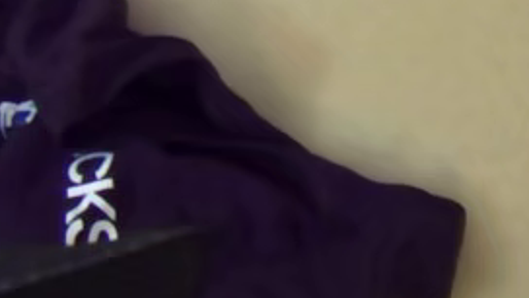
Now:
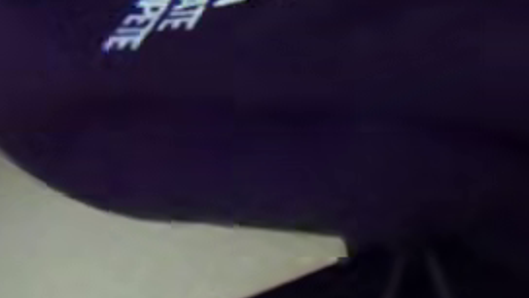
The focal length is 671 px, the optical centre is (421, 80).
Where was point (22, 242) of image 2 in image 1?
out of view
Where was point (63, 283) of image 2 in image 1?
out of view
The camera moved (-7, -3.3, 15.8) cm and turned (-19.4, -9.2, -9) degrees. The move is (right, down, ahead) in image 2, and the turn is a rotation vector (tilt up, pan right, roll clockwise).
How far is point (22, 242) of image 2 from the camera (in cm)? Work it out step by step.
Match in image 1: out of view, so can't triangulate
Estimated depth ≈ 22.1 cm
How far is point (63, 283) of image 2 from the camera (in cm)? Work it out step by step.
Match in image 1: out of view, so can't triangulate
Estimated depth ≈ 21.6 cm
